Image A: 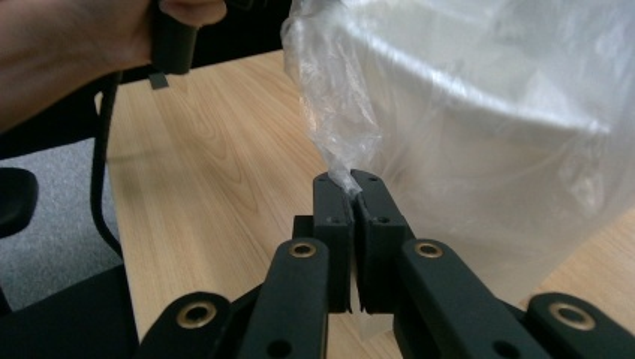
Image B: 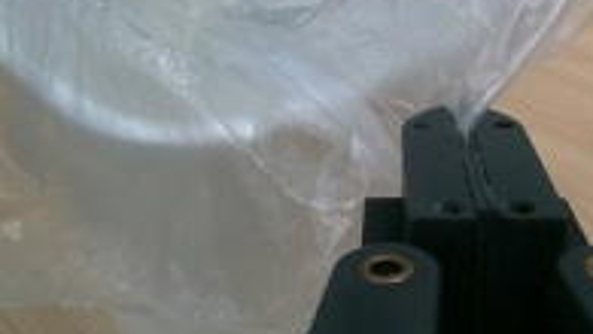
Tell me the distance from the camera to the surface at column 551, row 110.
14.9 inches
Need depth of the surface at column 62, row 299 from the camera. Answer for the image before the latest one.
11.6 inches
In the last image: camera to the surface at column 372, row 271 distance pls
2.9 inches
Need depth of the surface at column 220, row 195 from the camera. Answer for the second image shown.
6.2 inches
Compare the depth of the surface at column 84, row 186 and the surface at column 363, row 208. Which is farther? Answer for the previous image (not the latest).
the surface at column 84, row 186
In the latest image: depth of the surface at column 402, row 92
5.3 inches
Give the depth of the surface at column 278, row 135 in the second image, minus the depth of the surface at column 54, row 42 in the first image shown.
-1.3 inches
